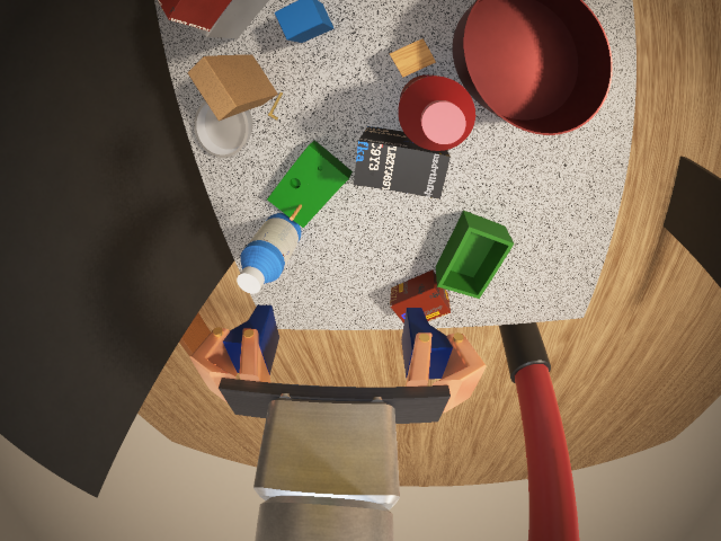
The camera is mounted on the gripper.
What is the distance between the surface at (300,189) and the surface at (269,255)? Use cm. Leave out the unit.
8.8
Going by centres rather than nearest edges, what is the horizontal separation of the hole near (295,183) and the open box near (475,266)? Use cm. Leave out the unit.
24.6
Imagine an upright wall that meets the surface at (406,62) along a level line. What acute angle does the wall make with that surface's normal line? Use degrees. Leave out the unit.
0
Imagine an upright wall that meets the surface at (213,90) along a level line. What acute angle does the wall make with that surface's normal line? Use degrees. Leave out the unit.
0
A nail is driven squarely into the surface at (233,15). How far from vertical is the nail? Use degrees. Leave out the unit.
90
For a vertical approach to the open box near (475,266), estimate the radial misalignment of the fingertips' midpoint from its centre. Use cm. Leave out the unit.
16.9
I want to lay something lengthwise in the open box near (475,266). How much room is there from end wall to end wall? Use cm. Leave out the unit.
8.6
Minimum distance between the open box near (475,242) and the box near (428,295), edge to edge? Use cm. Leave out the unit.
0.5
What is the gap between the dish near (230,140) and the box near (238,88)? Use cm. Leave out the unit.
1.5
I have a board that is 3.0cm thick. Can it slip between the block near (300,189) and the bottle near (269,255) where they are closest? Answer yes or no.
no
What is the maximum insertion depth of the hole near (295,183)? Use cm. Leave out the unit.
0.8
